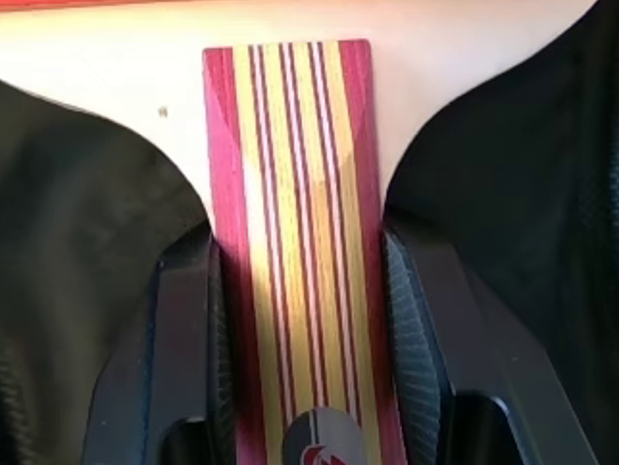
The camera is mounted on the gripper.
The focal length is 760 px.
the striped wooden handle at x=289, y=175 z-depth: 11.5 centimetres
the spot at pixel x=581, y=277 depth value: 14.7 centimetres
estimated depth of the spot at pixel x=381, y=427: 12.1 centimetres
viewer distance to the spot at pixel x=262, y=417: 11.8 centimetres
